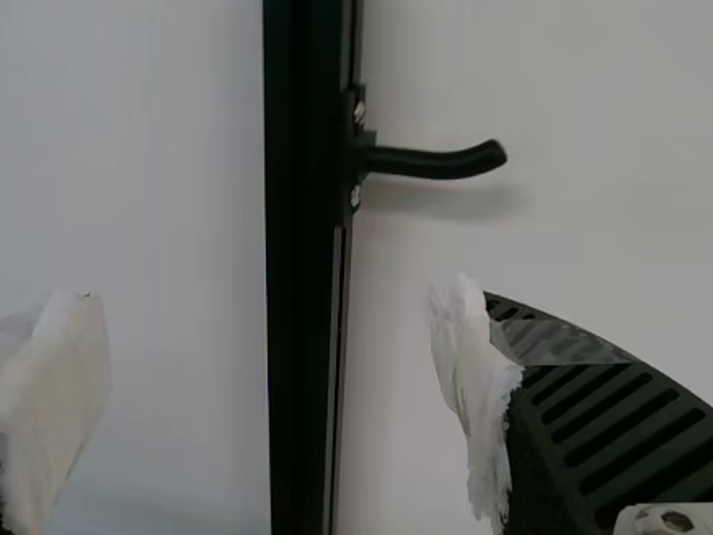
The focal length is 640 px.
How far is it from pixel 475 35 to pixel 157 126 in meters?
0.204

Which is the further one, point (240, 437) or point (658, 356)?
point (240, 437)

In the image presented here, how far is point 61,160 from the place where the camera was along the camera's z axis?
1.436 feet

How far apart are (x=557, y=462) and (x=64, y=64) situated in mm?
421

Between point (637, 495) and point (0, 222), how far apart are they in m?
0.504

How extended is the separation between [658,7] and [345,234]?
19.3 centimetres

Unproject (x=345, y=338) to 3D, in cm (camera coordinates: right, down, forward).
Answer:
(-0.8, 4.8, 42.4)

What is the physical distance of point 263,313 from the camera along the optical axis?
44.0cm

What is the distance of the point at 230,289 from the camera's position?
0.440 metres

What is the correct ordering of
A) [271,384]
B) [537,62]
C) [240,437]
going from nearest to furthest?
[537,62] → [271,384] → [240,437]

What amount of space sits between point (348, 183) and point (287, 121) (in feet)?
0.151

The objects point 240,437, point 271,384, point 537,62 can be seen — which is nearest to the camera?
point 537,62

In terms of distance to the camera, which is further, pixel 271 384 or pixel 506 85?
pixel 271 384

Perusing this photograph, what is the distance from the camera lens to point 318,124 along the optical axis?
1.092ft

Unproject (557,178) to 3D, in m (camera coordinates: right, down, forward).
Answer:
(0.111, -0.049, 0.360)

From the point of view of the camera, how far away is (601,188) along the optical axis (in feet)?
1.167

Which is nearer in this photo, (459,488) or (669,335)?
(669,335)

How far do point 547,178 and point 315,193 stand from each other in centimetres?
12.9

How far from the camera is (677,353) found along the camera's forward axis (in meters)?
0.378

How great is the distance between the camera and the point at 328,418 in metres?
0.406

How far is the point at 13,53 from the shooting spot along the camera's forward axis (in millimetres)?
416

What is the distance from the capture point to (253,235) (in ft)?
1.377

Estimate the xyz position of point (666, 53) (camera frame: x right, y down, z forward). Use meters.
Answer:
(0.153, -0.106, 0.325)
